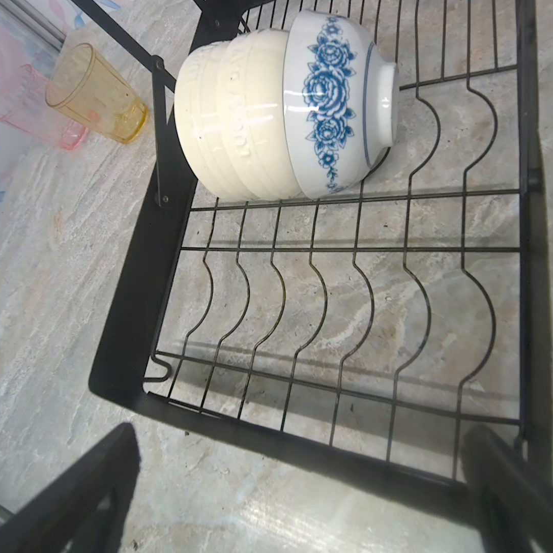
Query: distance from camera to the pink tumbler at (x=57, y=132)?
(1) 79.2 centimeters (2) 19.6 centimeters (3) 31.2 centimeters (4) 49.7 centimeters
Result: 4
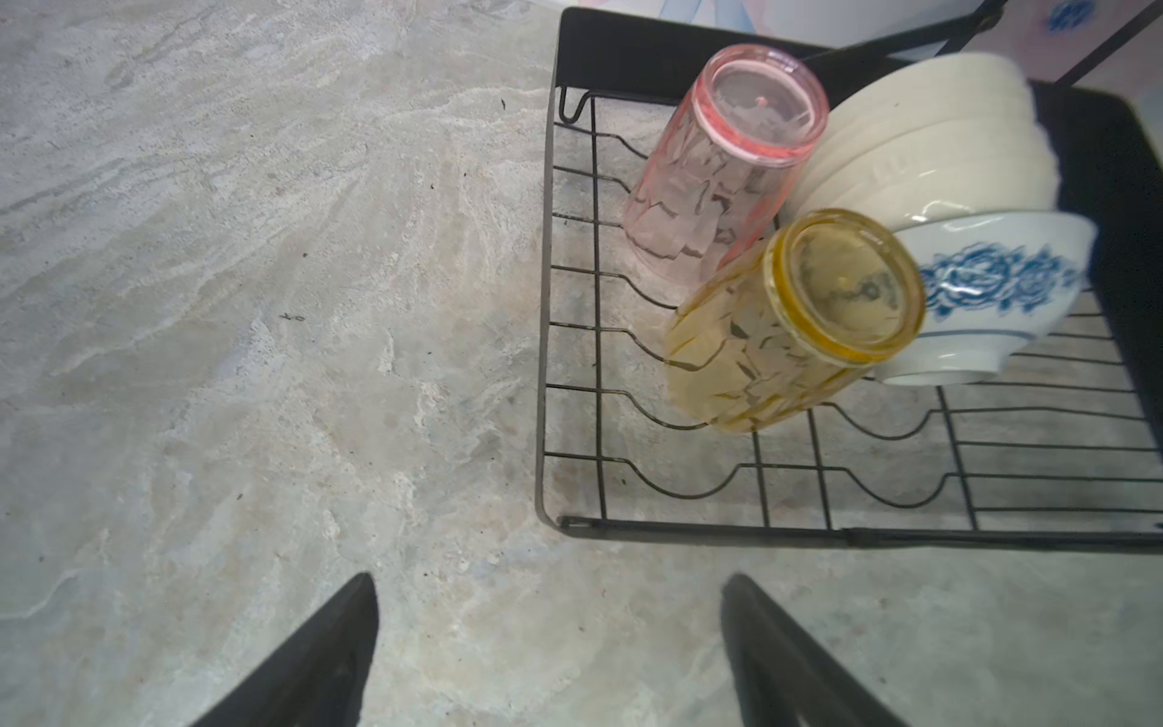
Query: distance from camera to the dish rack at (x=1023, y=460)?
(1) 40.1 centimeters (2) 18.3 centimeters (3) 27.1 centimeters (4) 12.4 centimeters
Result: 3
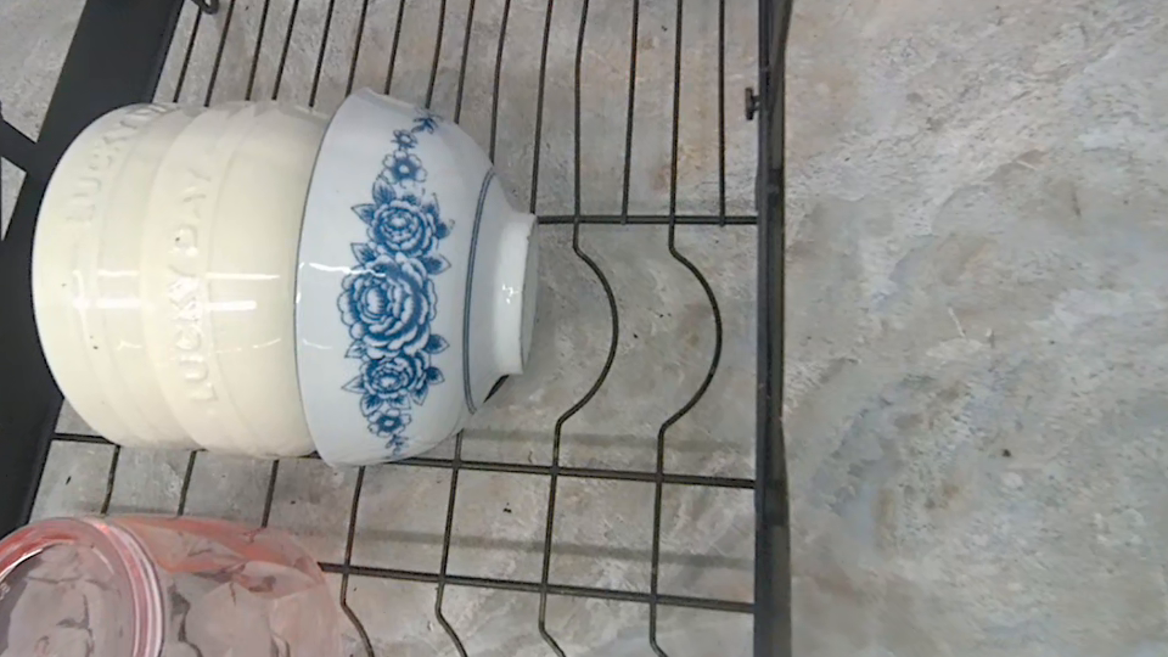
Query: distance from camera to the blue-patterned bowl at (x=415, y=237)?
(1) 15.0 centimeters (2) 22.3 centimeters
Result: 2
